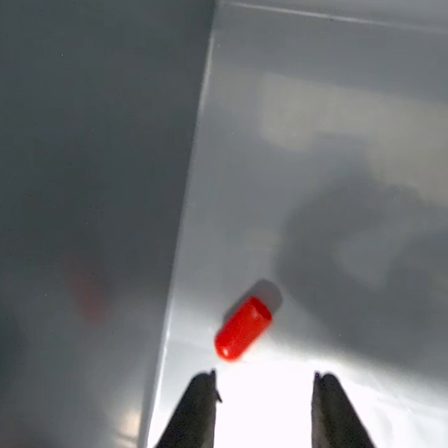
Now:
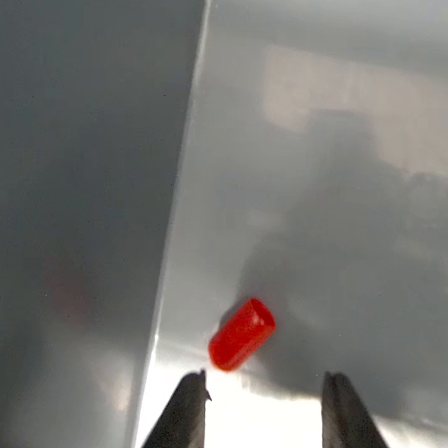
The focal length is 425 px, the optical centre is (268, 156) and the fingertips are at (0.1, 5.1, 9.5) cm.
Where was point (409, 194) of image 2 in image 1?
[385, 203]
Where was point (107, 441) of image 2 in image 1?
[122, 428]
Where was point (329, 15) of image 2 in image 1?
[316, 51]
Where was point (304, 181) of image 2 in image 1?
[295, 193]
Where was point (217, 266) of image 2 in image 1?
[222, 271]
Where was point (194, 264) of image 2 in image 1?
[202, 270]
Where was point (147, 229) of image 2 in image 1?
[162, 238]
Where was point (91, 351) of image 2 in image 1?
[103, 344]
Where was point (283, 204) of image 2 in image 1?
[279, 214]
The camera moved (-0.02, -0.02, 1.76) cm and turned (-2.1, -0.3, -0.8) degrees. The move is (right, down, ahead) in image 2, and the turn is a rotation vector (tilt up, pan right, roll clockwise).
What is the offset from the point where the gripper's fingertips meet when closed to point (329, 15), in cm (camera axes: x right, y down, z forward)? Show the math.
Same point in image 1: (316, 51)
Lens distortion: small
Without the rotation = (316, 51) rotated by (2.1, 0.3, 0.8) degrees = (320, 35)
Shift in y = 35 − 15 = 20 px
Pixels from centre = 35 − 156 = -121 px
Depth = (focal length × move down − pixels from centre × move ahead) ÷ shift = (425 × (-0.02) − (-121) × 1.76) ÷ 20 = (-8.5 − (-212.96)) ÷ 20 = 204.46 ÷ 20 = 10.2 cm
Right of the camera ≈ 1.5 cm
Down from the camera ≈ -3.2 cm
From the fingertips = (right, down, depth) − fingertips = (1.5, -3.2, 10.2) − (0.1, 5.1, 9.5) = (1.4, -8.3, 0.7) cm
Is that point where the fingertips would close? no
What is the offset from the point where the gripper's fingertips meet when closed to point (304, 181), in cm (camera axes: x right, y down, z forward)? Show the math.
Same point in image 1: (295, 193)
Lens distortion: small
Without the rotation = (295, 193) rotated by (2.1, 0.3, 0.8) degrees = (297, 178)
Shift in x = 297 − 304 = -7 px, too small to triangulate
Depth ≈ 11.1 cm
Right of the camera = (x − centre x) × depth ÷ focal length = (304 − 268) × 11.1 ÷ 425 = 0.9 cm
Down from the camera = (y − centre y) × depth ÷ focal length = (181 − 156) × 11.1 ÷ 425 = 0.7 cm
From the fingertips = (right, down, depth) − fingertips = (0.9, 0.7, 11.1) − (0.1, 5.1, 9.5) = (0.8, -4.4, 1.6) cm
Is that point where the fingertips would close? no
